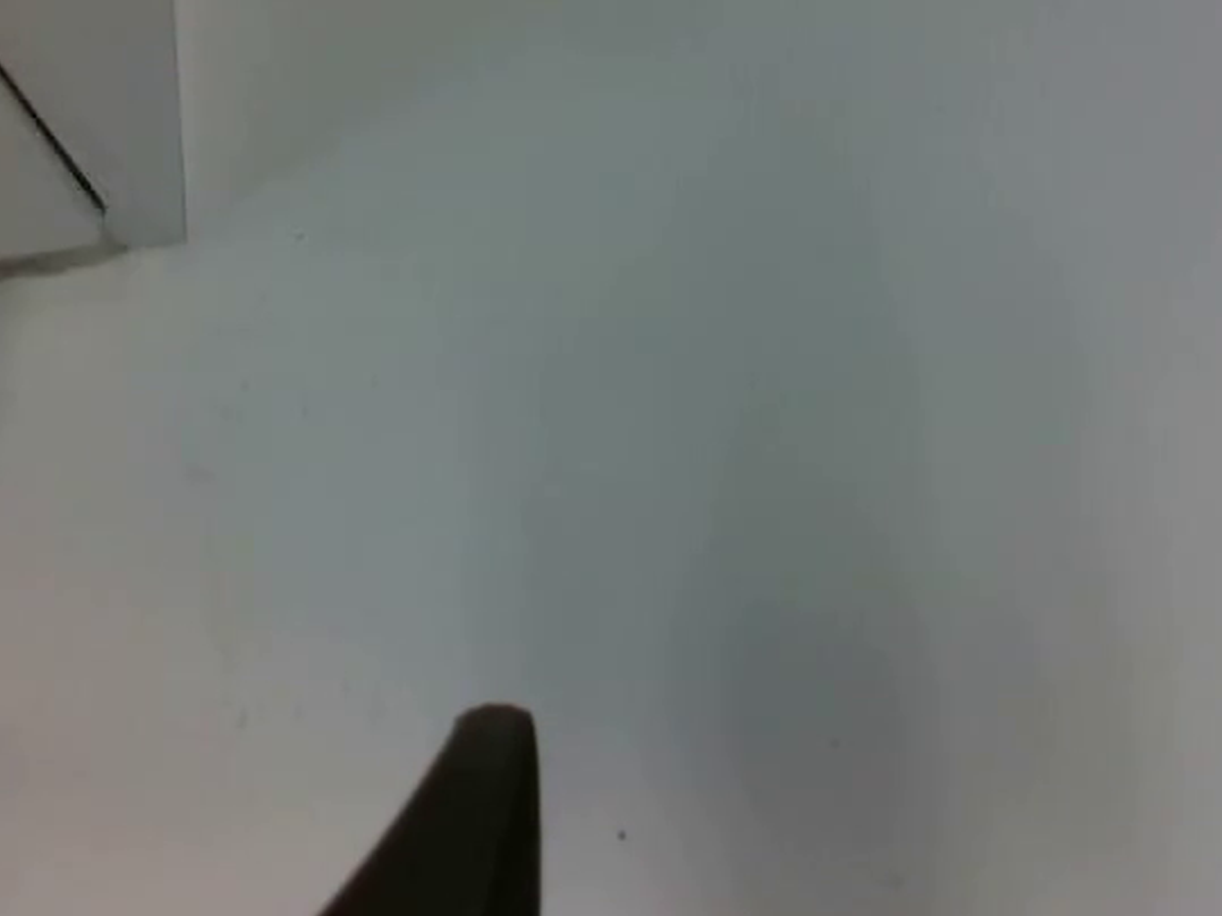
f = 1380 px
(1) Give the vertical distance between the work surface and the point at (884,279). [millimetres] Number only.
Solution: 0
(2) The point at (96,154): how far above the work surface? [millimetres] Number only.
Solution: 57
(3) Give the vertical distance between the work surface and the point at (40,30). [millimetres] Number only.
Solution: 111
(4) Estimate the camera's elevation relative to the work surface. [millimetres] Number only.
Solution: 385
